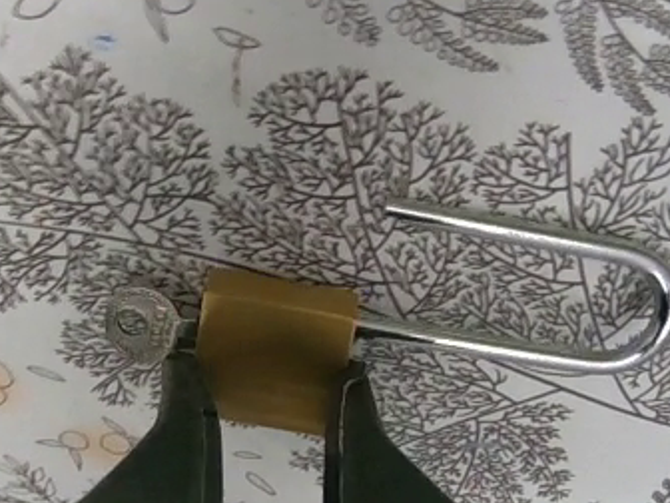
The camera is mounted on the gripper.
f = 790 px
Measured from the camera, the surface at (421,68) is 11.8cm away.
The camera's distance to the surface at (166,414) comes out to 11.3cm.
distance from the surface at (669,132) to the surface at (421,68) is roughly 4.0cm
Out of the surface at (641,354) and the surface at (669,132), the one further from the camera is the surface at (641,354).
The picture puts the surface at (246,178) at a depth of 12.8cm.
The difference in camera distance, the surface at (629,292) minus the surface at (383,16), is 2.8cm.
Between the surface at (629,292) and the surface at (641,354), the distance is 1.6cm.
